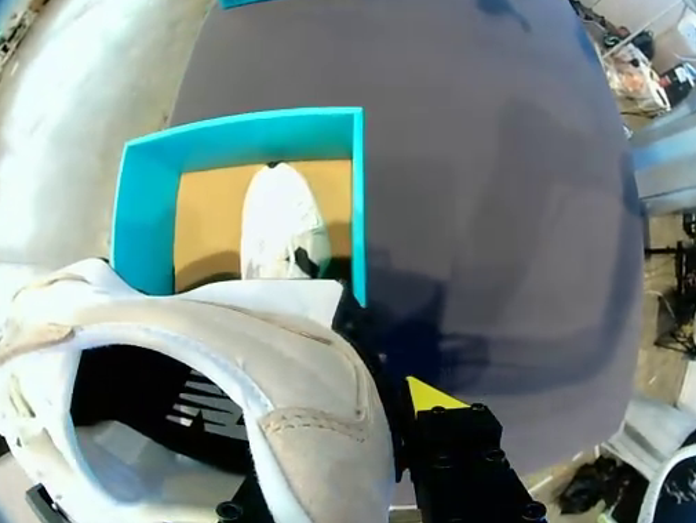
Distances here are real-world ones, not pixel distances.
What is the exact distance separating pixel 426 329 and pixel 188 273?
36.4 cm

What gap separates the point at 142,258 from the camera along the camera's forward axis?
315 millimetres

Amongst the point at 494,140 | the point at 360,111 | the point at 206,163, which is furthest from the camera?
the point at 494,140

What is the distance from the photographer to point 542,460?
15.52 inches

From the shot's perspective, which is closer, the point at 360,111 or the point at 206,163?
the point at 360,111

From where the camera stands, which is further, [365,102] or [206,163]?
[365,102]

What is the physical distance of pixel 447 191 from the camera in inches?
15.93

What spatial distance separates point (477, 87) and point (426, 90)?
0.10 meters

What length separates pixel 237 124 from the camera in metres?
0.28

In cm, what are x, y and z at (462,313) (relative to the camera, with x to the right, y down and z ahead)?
(16.7, 7.7, 40.1)

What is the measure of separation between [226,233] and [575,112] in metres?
0.69

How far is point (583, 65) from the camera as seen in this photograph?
0.41 meters

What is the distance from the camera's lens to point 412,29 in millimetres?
411

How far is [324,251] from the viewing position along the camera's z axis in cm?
36.6

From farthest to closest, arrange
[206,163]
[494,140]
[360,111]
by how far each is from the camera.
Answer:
1. [494,140]
2. [206,163]
3. [360,111]

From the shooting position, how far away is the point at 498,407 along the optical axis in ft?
1.30

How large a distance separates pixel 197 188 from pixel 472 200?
41.9 centimetres

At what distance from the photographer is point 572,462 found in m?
1.14

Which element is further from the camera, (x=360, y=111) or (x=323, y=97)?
(x=323, y=97)

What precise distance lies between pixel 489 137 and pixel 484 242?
178 mm

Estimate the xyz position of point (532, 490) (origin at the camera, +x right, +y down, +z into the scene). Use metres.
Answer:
(1.113, 1.466, 1.129)

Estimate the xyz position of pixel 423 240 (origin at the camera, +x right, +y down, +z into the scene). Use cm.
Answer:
(10.7, -3.0, 40.3)

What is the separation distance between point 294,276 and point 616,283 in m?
0.60
